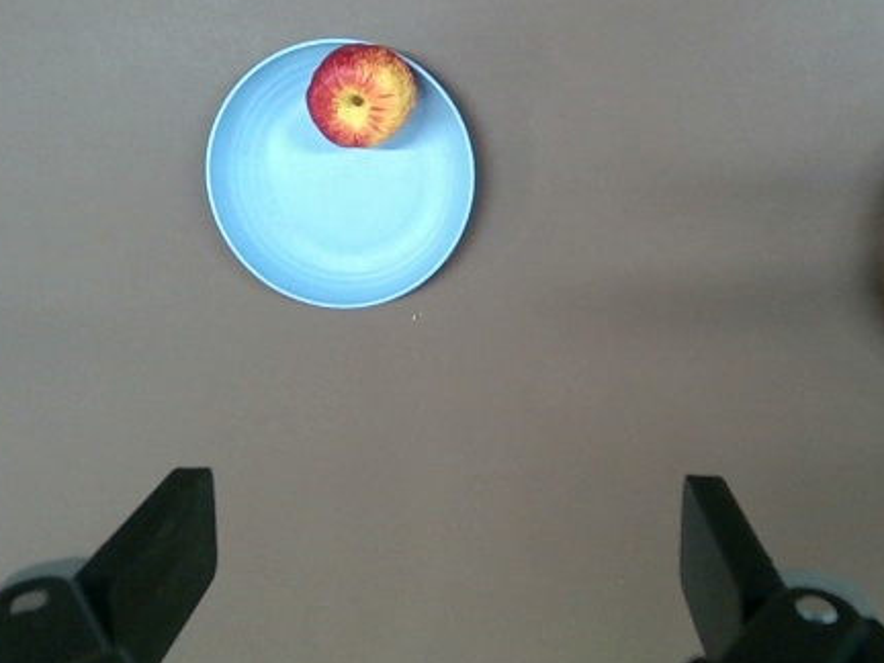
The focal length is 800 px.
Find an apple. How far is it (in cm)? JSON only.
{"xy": [363, 84], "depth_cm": 52.4}
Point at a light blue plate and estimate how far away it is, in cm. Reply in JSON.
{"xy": [344, 228], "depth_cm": 60.6}
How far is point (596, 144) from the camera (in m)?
0.597
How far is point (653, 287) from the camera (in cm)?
61.2
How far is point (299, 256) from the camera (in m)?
0.606
